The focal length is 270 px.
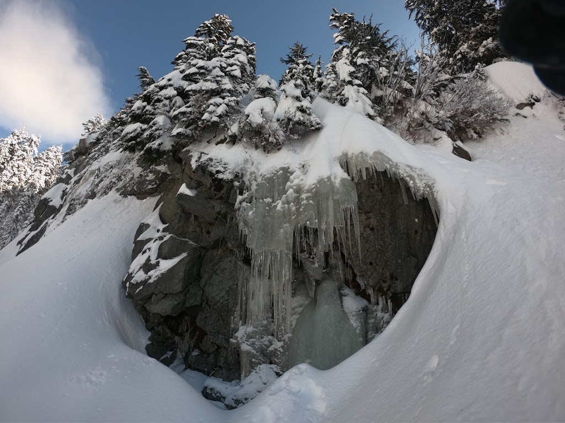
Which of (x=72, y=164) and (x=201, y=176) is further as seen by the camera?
(x=72, y=164)

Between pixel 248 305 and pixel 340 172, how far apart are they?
201 inches

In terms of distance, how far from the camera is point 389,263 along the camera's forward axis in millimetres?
7551

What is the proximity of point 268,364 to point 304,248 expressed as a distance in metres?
3.71

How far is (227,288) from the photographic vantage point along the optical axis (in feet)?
29.1

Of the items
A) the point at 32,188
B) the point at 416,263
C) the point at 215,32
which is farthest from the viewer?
the point at 32,188

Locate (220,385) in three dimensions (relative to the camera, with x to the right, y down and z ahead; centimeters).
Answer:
(-190, 539, 824)

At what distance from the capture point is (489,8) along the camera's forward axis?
620 inches

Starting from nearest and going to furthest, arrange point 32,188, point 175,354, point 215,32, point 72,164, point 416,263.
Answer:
point 416,263 < point 175,354 < point 215,32 < point 72,164 < point 32,188

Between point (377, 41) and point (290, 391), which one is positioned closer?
point (290, 391)

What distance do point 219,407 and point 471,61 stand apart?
21.1 m

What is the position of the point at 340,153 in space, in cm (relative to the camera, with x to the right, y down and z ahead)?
(177, -177, 822)

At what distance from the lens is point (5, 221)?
2327 centimetres

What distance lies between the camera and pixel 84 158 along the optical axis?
19422 mm

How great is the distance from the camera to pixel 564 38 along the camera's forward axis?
1.12m

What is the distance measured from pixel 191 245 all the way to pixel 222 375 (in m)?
4.34

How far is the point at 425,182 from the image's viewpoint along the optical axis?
696cm

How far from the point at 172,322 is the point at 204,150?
20.9ft

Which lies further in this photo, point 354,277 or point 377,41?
point 377,41

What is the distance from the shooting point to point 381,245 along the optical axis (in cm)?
767

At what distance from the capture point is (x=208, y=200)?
30.0ft

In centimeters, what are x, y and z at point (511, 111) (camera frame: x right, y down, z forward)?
(1059, -462, 1234)

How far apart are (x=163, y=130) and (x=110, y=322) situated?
768 cm
